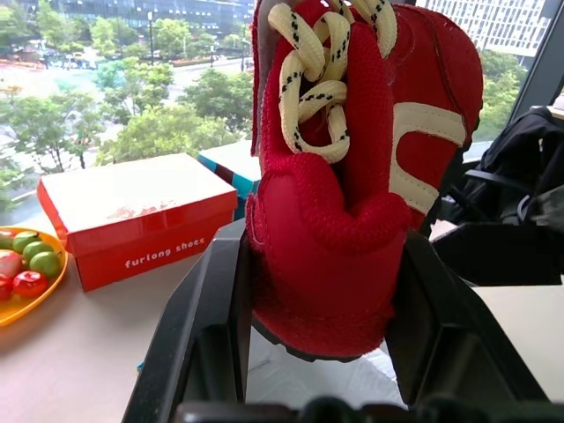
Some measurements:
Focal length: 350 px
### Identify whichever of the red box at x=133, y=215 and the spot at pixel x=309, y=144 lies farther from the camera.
The red box at x=133, y=215.

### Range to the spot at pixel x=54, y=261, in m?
0.389 m.

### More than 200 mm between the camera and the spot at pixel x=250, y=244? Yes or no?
No.

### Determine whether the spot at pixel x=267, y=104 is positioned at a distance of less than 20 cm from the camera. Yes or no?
Yes.

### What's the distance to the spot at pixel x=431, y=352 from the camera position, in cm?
6.4 cm.

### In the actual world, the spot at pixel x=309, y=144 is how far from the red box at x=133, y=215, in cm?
34.4 cm.

